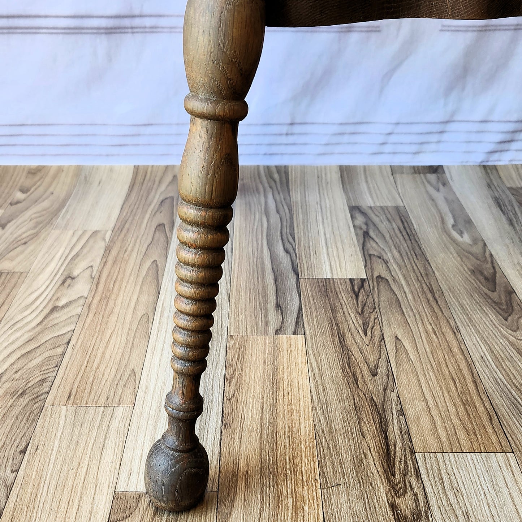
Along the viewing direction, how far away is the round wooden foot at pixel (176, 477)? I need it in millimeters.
The round wooden foot at pixel (176, 477) appears at a camera distance of 673 mm.
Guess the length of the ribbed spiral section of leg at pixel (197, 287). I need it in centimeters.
The longest measurement of the ribbed spiral section of leg at pixel (197, 287) is around 14.0 cm.
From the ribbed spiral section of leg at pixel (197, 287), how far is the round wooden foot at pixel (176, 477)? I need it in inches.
Going straight from the ribbed spiral section of leg at pixel (197, 287) to the round wooden foot at pixel (176, 477) covers 5.7 in.
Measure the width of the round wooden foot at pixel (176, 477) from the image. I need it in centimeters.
The breadth of the round wooden foot at pixel (176, 477) is about 4.8 cm.
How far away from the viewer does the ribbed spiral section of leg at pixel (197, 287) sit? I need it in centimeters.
The distance between the lens and the ribbed spiral section of leg at pixel (197, 287) is 63.5 cm.
